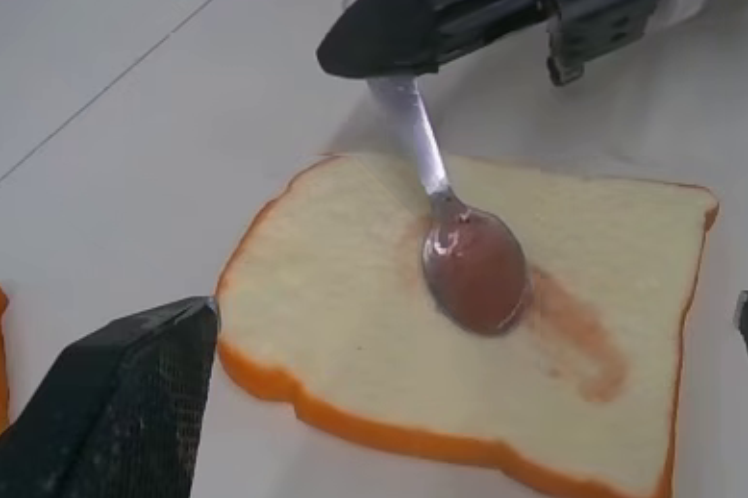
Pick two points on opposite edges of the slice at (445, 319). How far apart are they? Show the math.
True size: about 14.2 cm
Endpoints: (218, 285), (680, 356)
Size in the image = sqrt((680 - 218)^2 + (356 - 285)^2) = 467 px
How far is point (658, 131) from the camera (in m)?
0.28
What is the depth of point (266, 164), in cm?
29.1
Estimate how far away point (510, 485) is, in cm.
19.7
